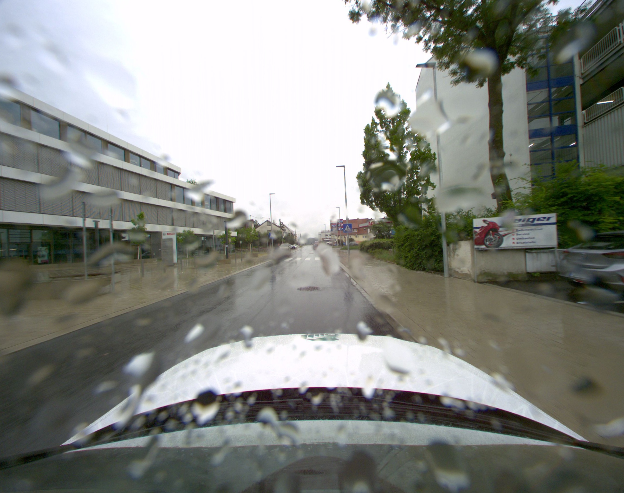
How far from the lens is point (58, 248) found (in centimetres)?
3251

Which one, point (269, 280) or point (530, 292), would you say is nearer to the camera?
point (530, 292)

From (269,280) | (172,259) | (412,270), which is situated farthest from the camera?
(269,280)

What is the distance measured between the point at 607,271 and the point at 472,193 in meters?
17.6

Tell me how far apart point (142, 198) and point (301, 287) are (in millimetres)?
38182

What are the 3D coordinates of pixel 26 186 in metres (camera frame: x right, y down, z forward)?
(-29.40, -5.92, 23.71)

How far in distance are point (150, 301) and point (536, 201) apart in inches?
480

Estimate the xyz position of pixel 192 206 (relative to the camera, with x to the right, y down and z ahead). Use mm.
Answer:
(-23748, -7389, 44932)

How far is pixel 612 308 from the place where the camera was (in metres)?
4.35

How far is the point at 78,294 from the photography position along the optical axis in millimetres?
7133

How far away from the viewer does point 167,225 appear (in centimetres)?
3910

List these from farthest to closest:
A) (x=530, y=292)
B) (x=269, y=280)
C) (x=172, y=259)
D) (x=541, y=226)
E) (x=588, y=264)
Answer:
(x=269, y=280)
(x=172, y=259)
(x=541, y=226)
(x=530, y=292)
(x=588, y=264)

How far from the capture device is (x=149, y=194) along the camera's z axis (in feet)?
120

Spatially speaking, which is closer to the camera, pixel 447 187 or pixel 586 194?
pixel 586 194

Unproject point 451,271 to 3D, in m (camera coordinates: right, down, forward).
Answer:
(5.06, 0.97, 8.79)

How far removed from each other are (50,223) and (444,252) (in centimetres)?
3711

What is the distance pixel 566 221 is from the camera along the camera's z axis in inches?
300

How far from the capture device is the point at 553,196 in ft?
25.5

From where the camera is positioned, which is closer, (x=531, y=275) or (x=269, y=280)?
(x=531, y=275)

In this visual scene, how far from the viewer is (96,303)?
631 cm

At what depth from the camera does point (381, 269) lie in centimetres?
1204

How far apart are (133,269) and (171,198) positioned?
692 inches

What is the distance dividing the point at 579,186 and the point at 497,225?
2749mm
